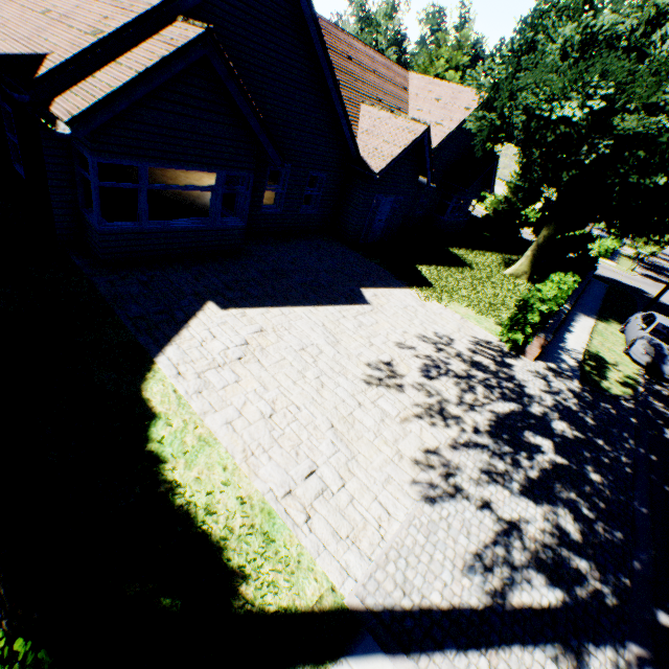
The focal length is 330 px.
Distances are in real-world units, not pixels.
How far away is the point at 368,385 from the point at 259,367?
2.49m

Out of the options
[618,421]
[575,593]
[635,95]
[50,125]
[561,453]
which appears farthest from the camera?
[635,95]

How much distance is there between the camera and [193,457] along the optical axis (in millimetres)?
5113

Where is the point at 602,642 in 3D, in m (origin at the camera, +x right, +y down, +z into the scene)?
(3.74, 4.29, 4.66)

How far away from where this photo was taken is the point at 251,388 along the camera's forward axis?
6.58 meters

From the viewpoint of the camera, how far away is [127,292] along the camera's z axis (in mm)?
7848

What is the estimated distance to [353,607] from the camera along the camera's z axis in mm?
4090

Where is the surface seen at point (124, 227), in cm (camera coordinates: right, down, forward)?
(-513, -262, 819)

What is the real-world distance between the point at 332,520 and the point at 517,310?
949 cm

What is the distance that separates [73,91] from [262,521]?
28.0 ft

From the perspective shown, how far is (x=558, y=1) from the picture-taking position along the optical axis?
15.5 meters

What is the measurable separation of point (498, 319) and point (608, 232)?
37.1 feet

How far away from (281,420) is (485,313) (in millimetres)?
10449

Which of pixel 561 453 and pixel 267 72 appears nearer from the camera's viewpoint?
pixel 561 453

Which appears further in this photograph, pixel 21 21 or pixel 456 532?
pixel 21 21

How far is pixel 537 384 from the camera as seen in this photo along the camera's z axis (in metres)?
10.0

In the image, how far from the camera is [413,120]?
558 inches

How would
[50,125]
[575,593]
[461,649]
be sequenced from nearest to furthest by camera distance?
1. [461,649]
2. [575,593]
3. [50,125]

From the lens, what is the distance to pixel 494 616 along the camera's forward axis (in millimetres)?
4496

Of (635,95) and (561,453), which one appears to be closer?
(561,453)

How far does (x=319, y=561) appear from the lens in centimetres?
446

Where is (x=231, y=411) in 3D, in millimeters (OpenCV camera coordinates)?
(-1847, 1378, 6000)

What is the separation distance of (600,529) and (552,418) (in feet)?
9.75
